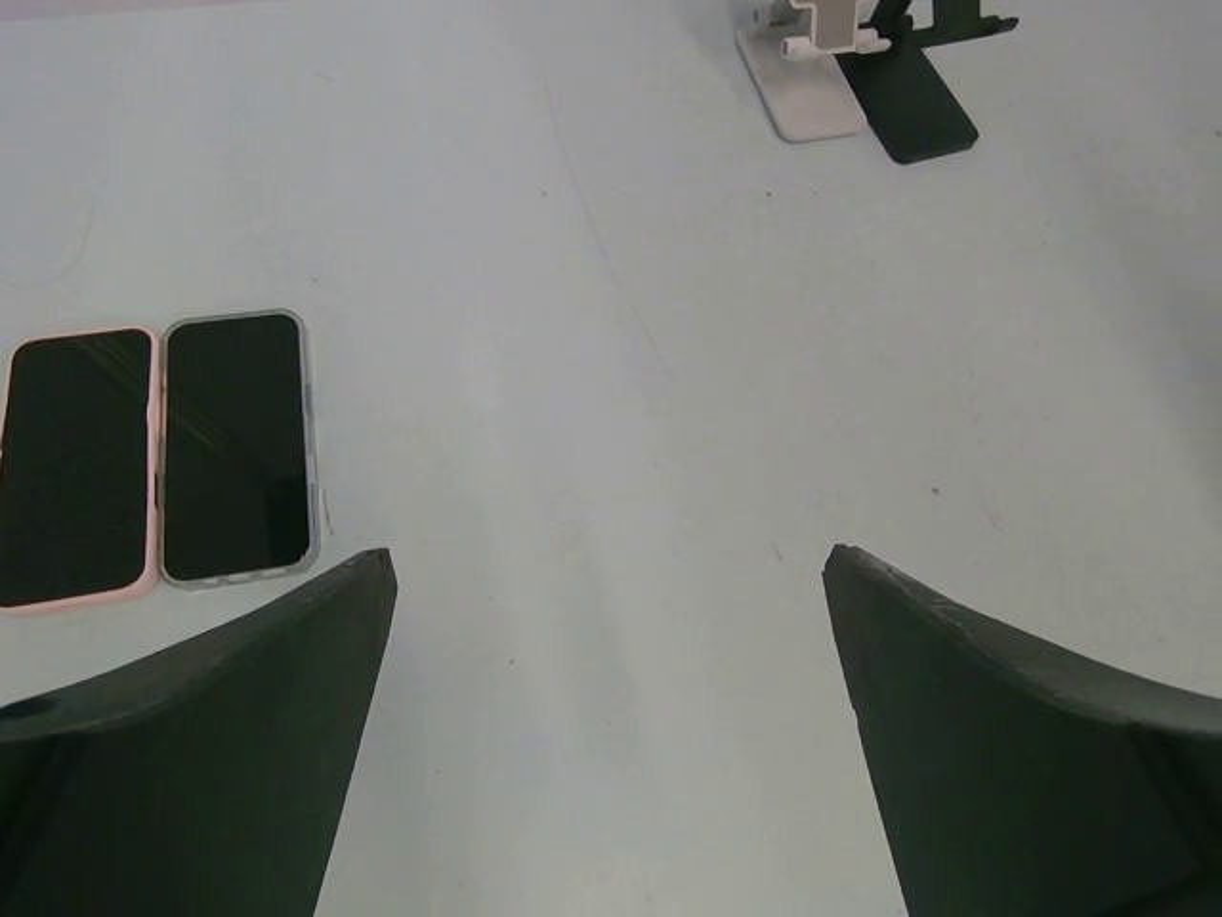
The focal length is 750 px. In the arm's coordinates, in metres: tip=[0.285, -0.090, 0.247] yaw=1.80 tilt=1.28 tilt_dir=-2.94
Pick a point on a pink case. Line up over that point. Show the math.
Pink case: pixel (146, 581)
Spot straight below the gripper: (570, 688)
Offset right in the image ≈ -0.205 m
Offset up in the image ≈ 0.046 m
Image right, in the arm's axes = (cos(yaw), sin(yaw)) = (cos(1.80), sin(1.80)) = (-0.227, 0.974)
Image up, in the arm's axes = (-sin(yaw), cos(yaw)) = (-0.974, -0.227)
Move = offset right × image right + offset up × image up = -0.205 × (-0.227, 0.974) + 0.046 × (-0.974, -0.227) = (0.002, -0.210) m
New position = tip + move = (0.285, -0.090) + (0.002, -0.210) = (0.287, -0.300) m
Distance to move = √(0.002² + (-0.210)²) = 0.210 m
Already lined up (within 0.02 m)? 0.210 ≥ 0.02, so no
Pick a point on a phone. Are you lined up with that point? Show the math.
Phone: pixel (239, 516)
Spot straight below the gripper: (570, 688)
Offset right in the image ≈ -0.168 m
Offset up in the image ≈ 0.080 m
Image right, in the arm's axes = (cos(yaw), sin(yaw)) = (cos(1.80), sin(1.80)) = (-0.227, 0.974)
Image up, in the arm's axes = (-sin(yaw), cos(yaw)) = (-0.974, -0.227)
Move = offset right × image right + offset up × image up = -0.168 × (-0.227, 0.974) + 0.080 × (-0.974, -0.227) = (-0.040, -0.182) m
New position = tip + move = (0.285, -0.090) + (-0.040, -0.182) = (0.245, -0.272) m
Distance to move = √((-0.040)² + (-0.182)²) = 0.186 m
Lined up (within 0.02 m)? 0.186 ≥ 0.02, so no
